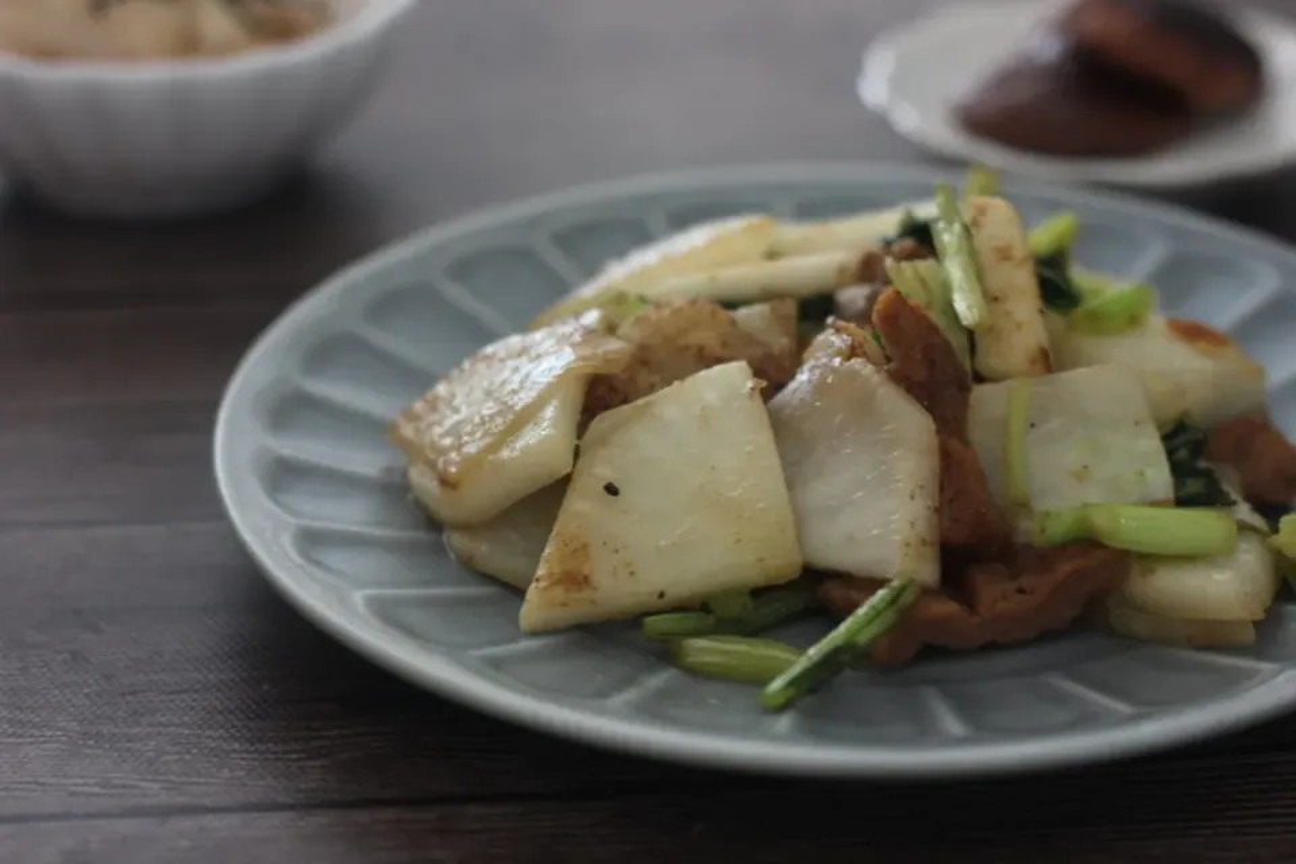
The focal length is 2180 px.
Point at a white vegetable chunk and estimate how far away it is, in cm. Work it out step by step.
Position in the image: (668, 508)
Edges: (528, 632), (768, 419)
Apparent size = √((768 − 528)² + (632 − 419)²) = 321 px
True size ≈ 5.7 cm
Depth = focal length × true size / apparent size = 2180 × 5.7 / 321 = 38.7 cm
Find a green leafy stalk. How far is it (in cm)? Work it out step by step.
Position in the image: (1142, 528)
Edges: (1037, 523), (1237, 533)
Apparent size = √((1237 − 1037)² + (533 − 523)²) = 200 px
True size ≈ 3.6 cm
Depth = focal length × true size / apparent size = 2180 × 3.6 / 200 = 39.2 cm
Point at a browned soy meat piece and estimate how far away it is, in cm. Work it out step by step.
Position in the image: (992, 600)
Edges: (833, 610), (1127, 570)
Apparent size = √((1127 − 833)² + (610 − 570)²) = 297 px
True size ≈ 5.2 cm
Depth = focal length × true size / apparent size = 2180 × 5.2 / 297 = 38.2 cm
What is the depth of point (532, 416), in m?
0.40
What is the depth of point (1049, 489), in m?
0.40
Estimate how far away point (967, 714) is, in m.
0.36
